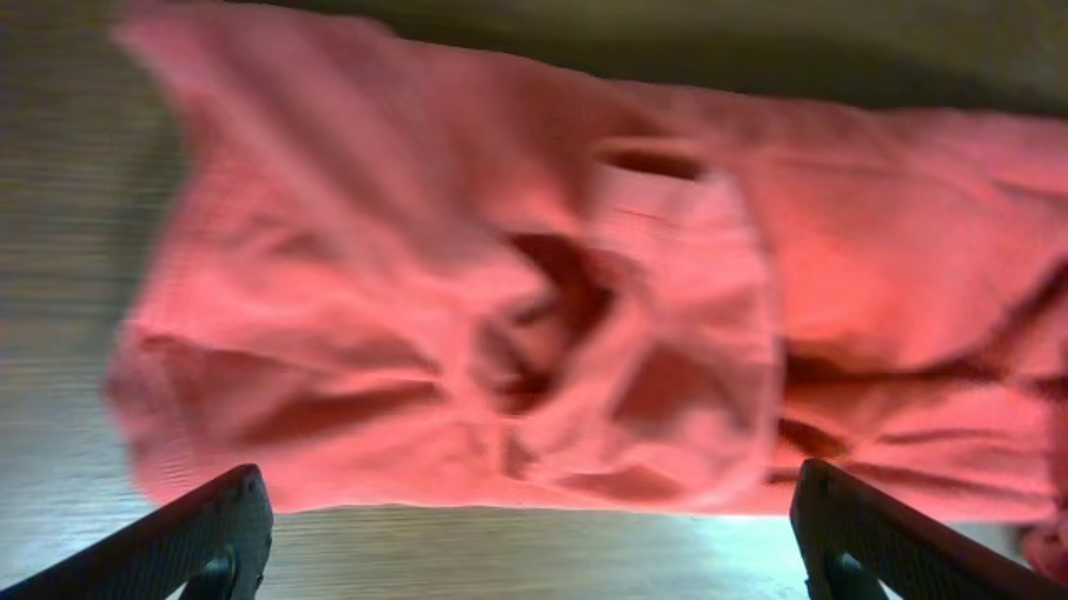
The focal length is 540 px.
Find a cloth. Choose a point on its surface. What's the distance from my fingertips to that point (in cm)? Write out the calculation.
Where the fingertips would meet: pixel (529, 492), depth ≈ 9.5 cm
Cloth: pixel (539, 285), depth ≈ 14.6 cm
Forward = object depth - fingertip depth = 14.6 - 9.5 = 5.1 cm
Right of the fingertips ≈ 0.2 cm
Down from the fingertips ≈ -3.8 cm
Total distance = √(forward² + right² + down²) = √(5.1² + 0.2² + (-3.8)²) = 6.4 cm
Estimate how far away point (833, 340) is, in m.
0.158
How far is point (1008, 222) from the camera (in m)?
0.158
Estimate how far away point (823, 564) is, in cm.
8.6
